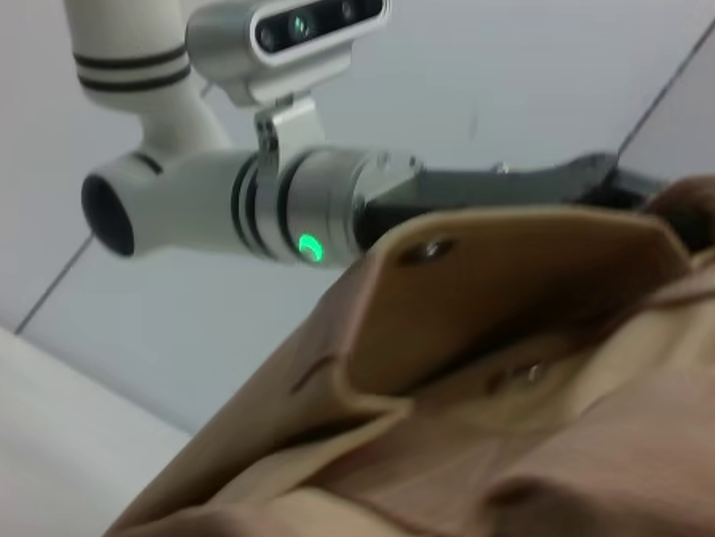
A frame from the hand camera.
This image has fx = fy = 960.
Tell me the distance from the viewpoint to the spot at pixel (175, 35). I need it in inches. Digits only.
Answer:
19.6
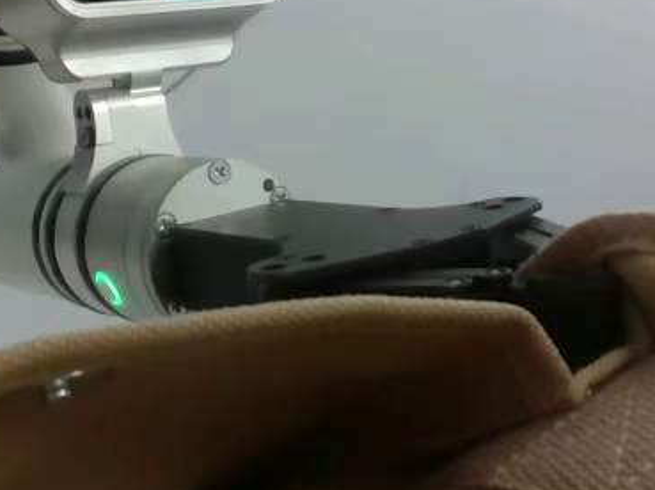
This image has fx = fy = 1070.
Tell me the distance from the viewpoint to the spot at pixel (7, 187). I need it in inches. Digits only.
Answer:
15.4
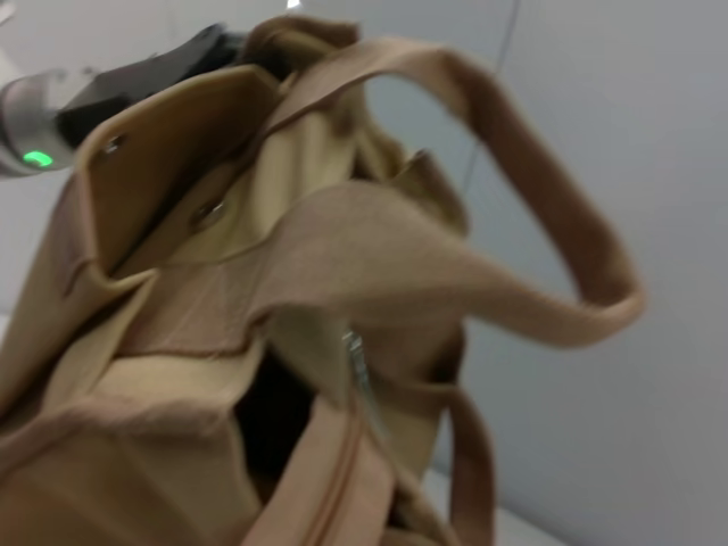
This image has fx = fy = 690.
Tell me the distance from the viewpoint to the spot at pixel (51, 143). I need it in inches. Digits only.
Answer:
14.5
